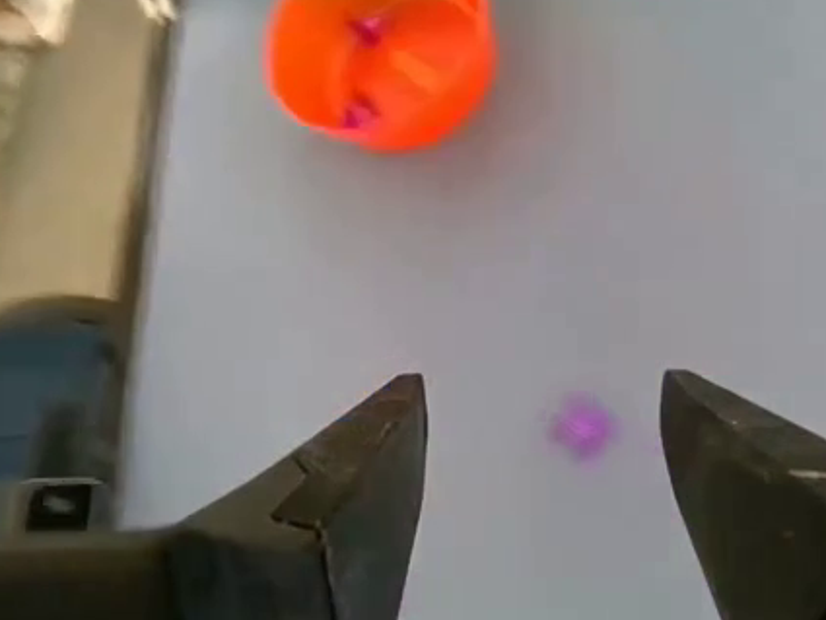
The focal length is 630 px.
Prompt: does the tool need to go right to center on the bowl at (381, 43)
Response: No.

Prompt: vertical distance from gripper axis to the bowl at (381, 43) (gripper frame)? No need to be exact. Say it as you would aloud.
Response: Seven centimetres up.

Prompt: How far is the bowl at (381, 43) from me, looking through this camera? No need to be exact. Say it as you would aloud.
Response: Thirty-five centimetres.

